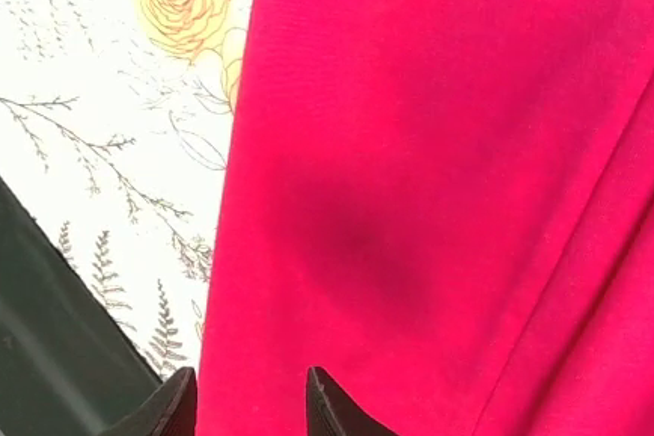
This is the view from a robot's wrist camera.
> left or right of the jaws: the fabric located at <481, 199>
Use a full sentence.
The side of the gripper that the fabric located at <481, 199> is on is the right.
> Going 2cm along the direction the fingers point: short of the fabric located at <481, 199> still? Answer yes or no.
yes
